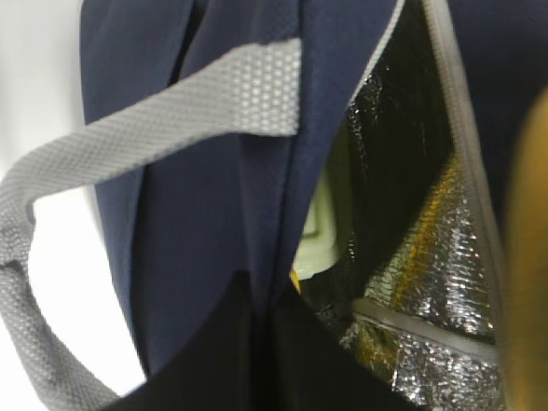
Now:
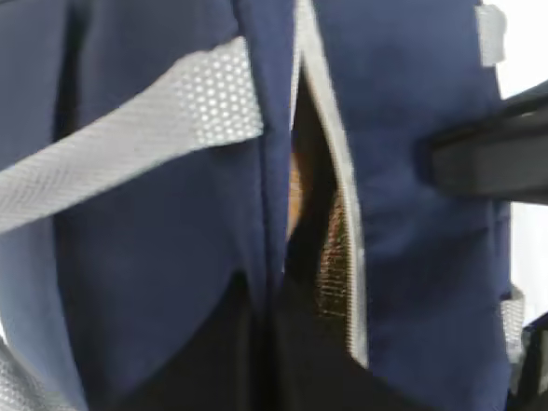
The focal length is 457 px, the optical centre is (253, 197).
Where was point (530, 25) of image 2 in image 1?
out of view
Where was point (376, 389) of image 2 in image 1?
on the gripper
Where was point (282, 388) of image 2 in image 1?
on the gripper
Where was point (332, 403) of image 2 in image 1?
on the gripper
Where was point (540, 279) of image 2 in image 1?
out of view
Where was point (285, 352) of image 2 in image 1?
on the gripper
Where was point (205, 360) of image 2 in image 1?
on the gripper
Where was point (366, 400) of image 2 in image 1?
on the gripper
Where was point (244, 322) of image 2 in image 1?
on the gripper
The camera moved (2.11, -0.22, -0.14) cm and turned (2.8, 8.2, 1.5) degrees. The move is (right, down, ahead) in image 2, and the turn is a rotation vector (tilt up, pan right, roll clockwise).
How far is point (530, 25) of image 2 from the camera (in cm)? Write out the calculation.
In image 1: out of view, so can't triangulate
Estimated depth ~ 45.2 cm
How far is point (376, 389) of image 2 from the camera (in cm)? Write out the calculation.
In image 1: it moves with the camera, so can't triangulate
Estimated depth ~ 6.9 cm
